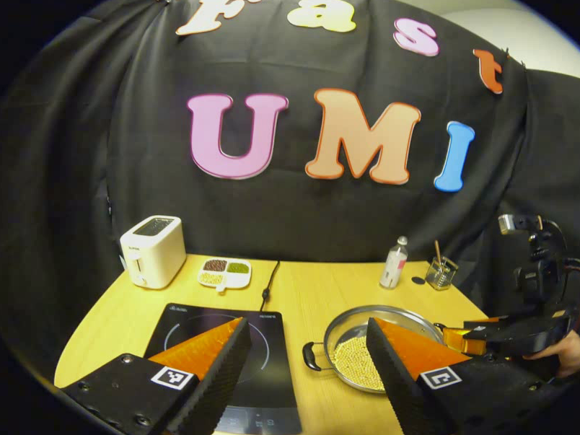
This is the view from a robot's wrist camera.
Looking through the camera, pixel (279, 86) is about 56.7 cm away.
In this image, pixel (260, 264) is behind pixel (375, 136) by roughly 14.3 cm.
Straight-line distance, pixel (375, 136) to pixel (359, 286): 51.9 cm.
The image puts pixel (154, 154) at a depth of 64.6 cm.
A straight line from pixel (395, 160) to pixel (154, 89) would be 84.4 cm long.
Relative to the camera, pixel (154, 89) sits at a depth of 56.1 cm.
